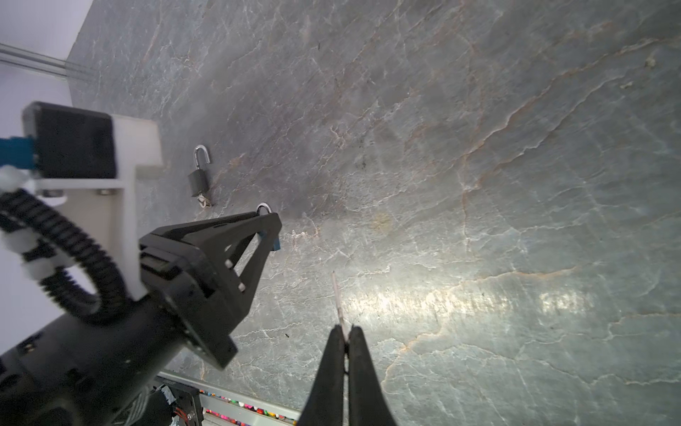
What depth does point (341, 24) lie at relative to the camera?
0.212 m

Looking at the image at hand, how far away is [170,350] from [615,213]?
0.267m

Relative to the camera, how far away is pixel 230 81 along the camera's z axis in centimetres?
29.3

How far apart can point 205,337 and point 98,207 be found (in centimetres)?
8.3

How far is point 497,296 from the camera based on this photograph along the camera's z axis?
0.172 metres

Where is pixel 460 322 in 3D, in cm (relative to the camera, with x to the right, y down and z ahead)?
(9.0, 8.6, 18.6)

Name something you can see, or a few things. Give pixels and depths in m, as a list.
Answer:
- table [516,185]: 0.160 m
- key [338,298]: 0.235 m

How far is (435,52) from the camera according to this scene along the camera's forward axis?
0.580 ft

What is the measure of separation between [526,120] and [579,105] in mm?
25

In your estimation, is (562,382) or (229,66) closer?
(562,382)

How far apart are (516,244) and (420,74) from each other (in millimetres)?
134

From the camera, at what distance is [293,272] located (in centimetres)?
27.0

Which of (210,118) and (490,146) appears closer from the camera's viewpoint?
(490,146)

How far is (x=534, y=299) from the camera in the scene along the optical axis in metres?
0.161

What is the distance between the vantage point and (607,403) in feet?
0.484

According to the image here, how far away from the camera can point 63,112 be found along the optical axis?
0.346ft

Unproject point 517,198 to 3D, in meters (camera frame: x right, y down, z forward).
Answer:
(0.116, -0.004, 0.161)

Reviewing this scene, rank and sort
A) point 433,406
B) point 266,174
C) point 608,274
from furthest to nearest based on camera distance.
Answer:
point 266,174
point 433,406
point 608,274
